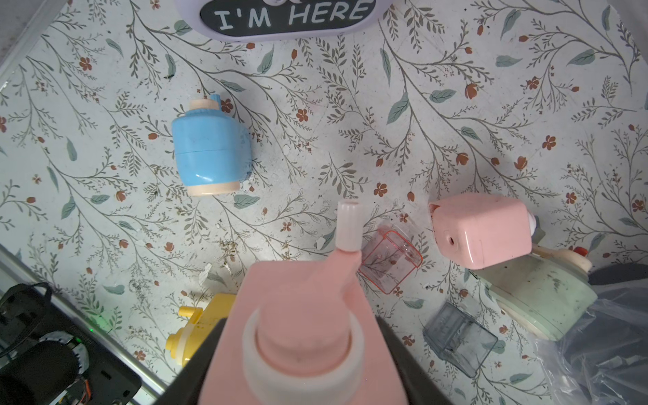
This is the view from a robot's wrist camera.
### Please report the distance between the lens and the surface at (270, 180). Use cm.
Roughly 27.7 centimeters from the viewpoint.

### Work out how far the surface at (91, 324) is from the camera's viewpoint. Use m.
0.280 meters.

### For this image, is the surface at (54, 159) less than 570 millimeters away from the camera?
yes

